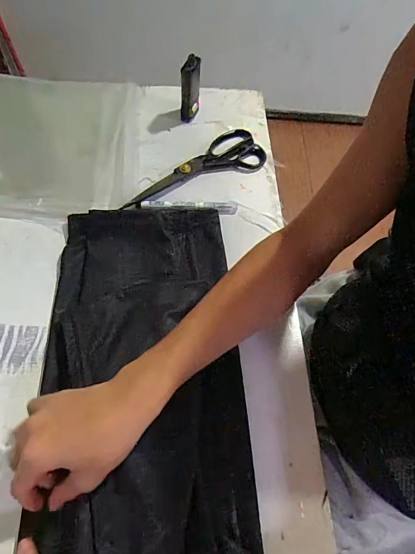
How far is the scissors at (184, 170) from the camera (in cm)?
54.7
